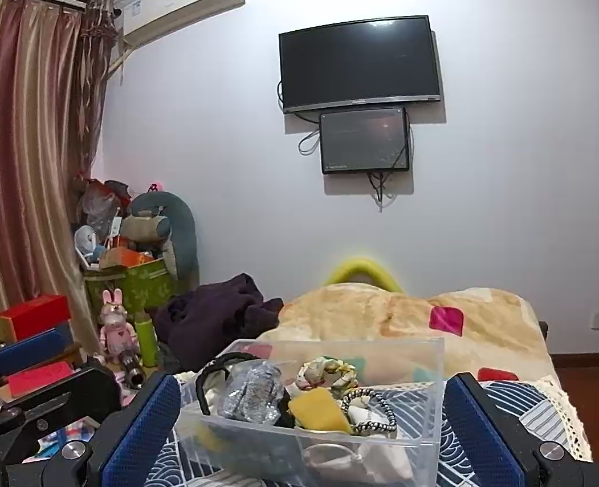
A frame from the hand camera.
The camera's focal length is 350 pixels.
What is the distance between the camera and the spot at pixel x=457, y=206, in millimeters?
Around 1480 mm.
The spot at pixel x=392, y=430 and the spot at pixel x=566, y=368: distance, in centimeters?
Around 177.8 cm.
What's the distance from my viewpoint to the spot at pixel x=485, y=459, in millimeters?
Around 72 mm.
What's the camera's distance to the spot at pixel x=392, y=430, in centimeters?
Around 25.4 cm.
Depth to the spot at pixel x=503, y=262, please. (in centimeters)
Around 144.1 cm.
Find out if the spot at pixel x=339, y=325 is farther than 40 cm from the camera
Yes.
